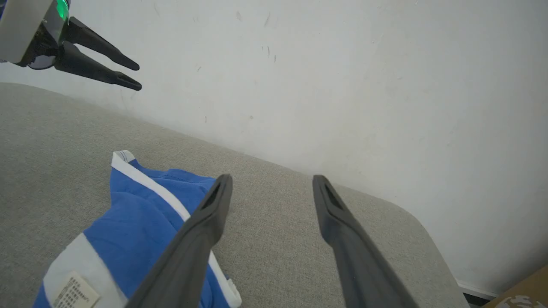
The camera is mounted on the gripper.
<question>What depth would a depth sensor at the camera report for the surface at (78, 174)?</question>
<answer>27.3 centimeters</answer>
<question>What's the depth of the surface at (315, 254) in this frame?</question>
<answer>27.2 centimeters</answer>
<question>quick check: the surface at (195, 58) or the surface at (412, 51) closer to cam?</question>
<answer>the surface at (412, 51)</answer>
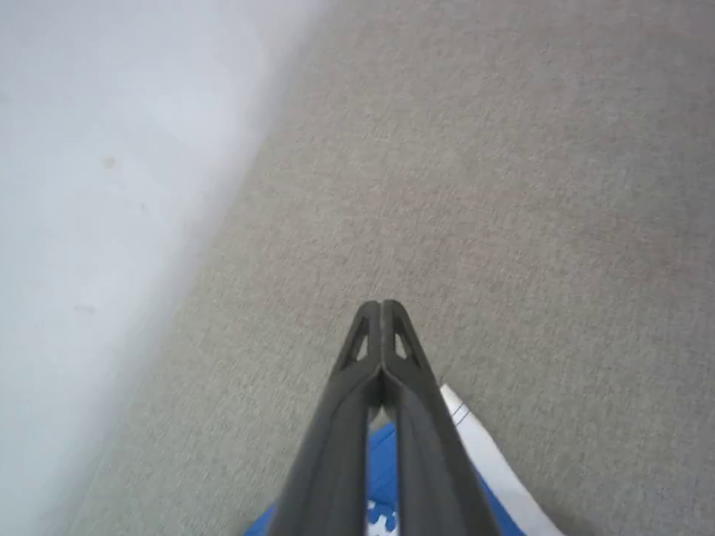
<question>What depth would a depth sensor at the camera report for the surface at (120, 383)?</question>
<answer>39.1 centimeters</answer>
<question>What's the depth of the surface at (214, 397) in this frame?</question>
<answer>26.6 centimeters</answer>
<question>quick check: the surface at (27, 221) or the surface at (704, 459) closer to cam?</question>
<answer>the surface at (704, 459)</answer>
